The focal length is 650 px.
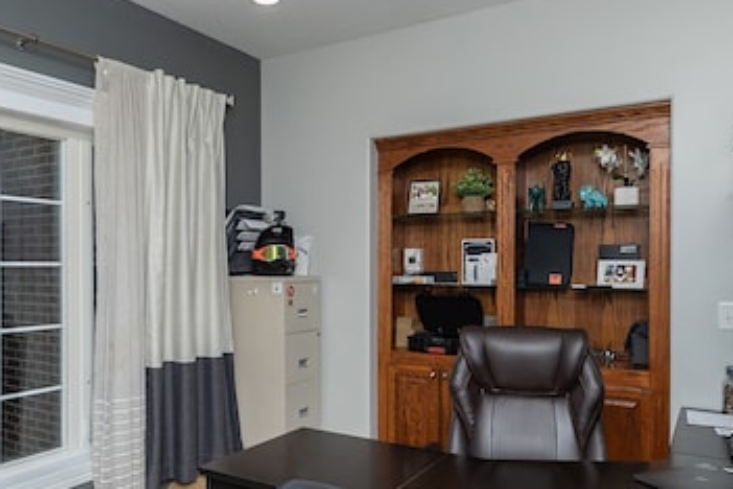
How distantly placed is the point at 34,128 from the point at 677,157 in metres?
2.94

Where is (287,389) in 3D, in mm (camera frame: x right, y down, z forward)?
(-456, 824, 3619)

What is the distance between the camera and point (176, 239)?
3296 millimetres

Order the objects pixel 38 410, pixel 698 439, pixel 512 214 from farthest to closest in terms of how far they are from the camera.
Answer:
pixel 512 214, pixel 38 410, pixel 698 439

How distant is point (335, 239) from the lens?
3998 mm

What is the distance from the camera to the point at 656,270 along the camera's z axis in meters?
3.20

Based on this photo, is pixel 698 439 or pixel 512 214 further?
pixel 512 214

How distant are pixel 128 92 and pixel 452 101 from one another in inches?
67.0

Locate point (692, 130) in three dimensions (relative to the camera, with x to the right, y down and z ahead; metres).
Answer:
(1.44, -0.50, 3.14)

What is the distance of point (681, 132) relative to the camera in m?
3.16

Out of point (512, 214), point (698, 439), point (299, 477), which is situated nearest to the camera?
point (299, 477)

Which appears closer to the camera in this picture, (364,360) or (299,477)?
(299,477)

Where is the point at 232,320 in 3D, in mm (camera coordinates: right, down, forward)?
(-791, 451, 3758)

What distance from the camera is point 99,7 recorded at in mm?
3170

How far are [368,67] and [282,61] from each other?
0.63m

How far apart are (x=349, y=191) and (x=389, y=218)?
29 cm

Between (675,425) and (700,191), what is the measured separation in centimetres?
104

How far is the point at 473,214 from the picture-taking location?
12.6ft

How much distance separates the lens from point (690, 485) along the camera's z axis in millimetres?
1690

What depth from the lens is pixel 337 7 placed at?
353 cm

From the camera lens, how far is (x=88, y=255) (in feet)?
10.1

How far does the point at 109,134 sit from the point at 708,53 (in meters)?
2.72

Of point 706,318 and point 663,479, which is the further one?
point 706,318
